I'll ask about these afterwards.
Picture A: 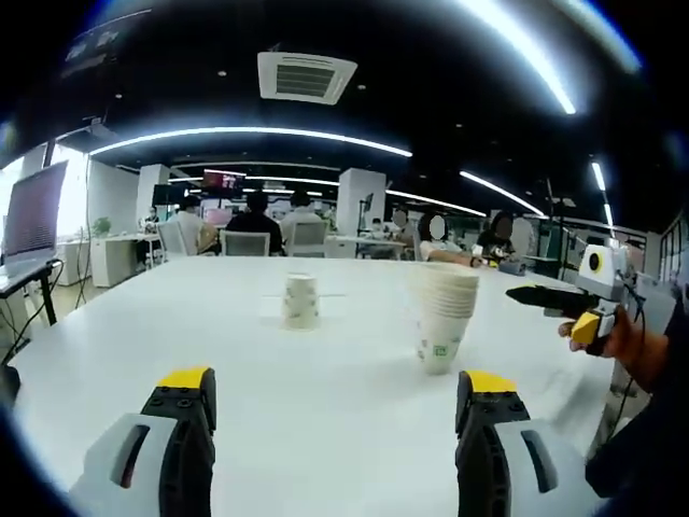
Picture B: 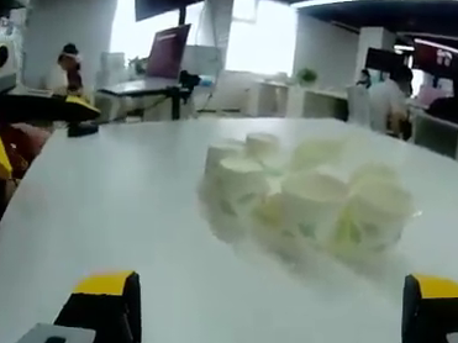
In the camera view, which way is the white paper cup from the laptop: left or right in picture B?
right

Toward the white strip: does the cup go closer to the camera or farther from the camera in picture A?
farther

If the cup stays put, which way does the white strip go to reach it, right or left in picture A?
left

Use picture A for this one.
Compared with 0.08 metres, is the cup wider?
no

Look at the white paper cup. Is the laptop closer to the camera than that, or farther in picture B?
farther

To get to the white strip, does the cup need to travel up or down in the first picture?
up

